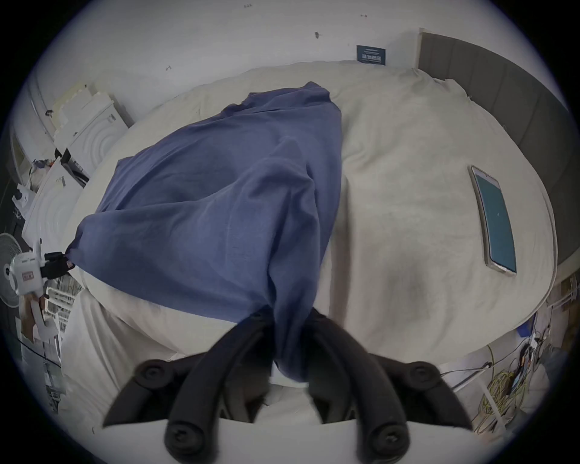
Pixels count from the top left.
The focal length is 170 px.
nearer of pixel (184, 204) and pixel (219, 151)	pixel (184, 204)
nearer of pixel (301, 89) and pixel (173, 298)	pixel (173, 298)
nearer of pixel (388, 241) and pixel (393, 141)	pixel (388, 241)
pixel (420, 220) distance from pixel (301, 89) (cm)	31
